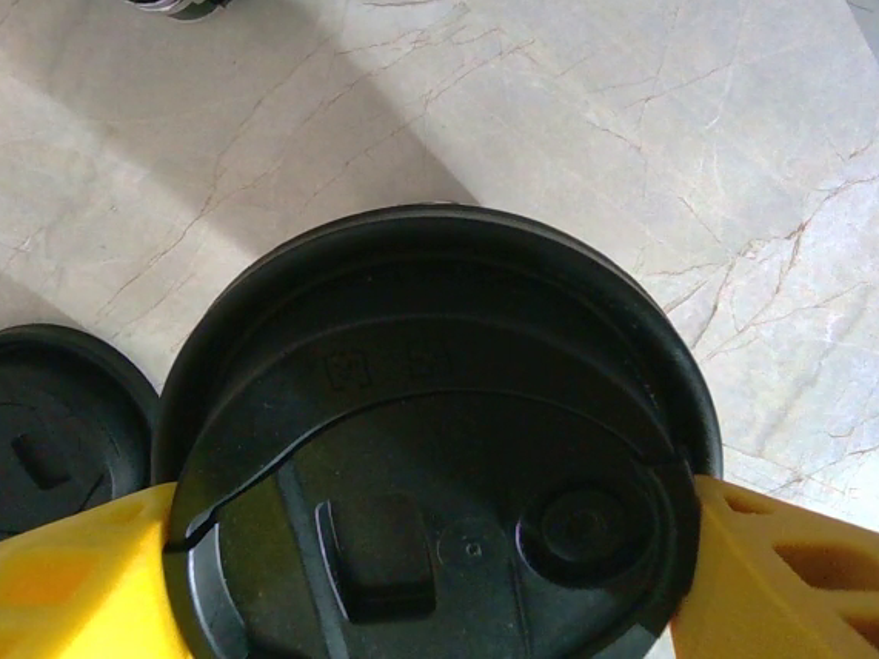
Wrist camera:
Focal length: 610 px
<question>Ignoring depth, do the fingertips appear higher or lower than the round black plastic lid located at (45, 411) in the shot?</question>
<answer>lower</answer>
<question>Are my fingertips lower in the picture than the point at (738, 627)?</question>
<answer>no</answer>
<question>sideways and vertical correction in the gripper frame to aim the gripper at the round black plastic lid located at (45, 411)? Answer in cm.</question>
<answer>left by 12.6 / down by 5.0</answer>
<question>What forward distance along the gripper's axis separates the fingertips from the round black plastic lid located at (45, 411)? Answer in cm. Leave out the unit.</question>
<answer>9.2</answer>
